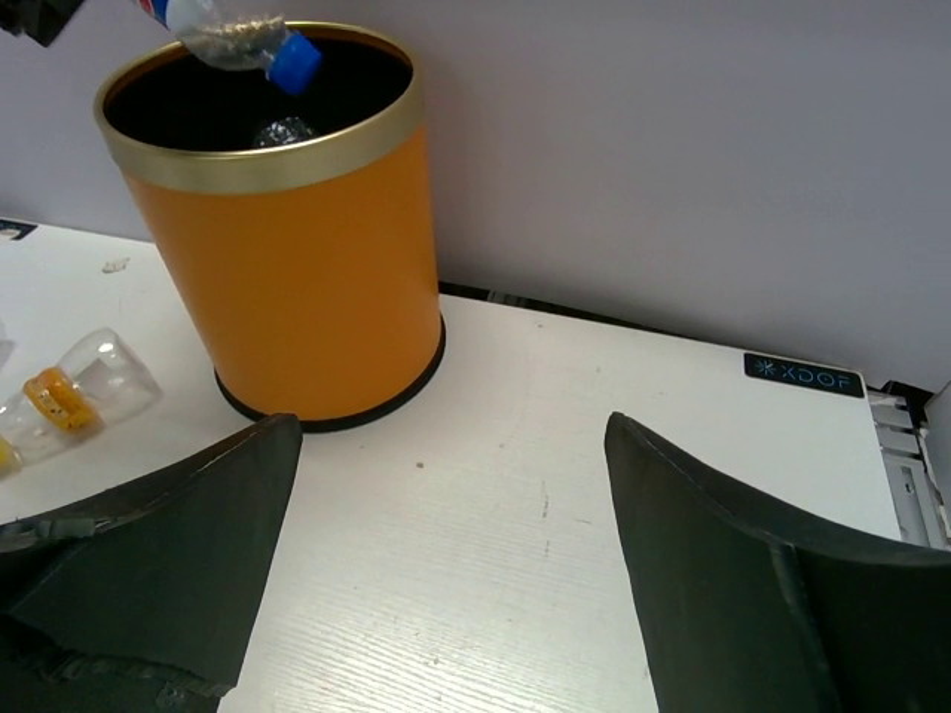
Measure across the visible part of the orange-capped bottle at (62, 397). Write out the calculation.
Actual size ≈ 6.9 cm
Edges: (48, 368), (84, 438)
Apparent size = √((84 - 48)² + (438 - 368)²) = 79 px
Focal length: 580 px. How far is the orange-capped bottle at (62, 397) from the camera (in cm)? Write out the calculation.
Distance from the camera = focal length × actual size / apparent size = 580 × 6.9 / 79 = 50.7 cm
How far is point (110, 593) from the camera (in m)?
0.074
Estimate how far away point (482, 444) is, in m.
0.512
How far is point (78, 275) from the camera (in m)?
0.676
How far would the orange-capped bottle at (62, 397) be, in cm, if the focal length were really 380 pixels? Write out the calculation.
Distance from the camera = focal length × actual size / apparent size = 380 × 6.9 / 79 = 33.2 cm
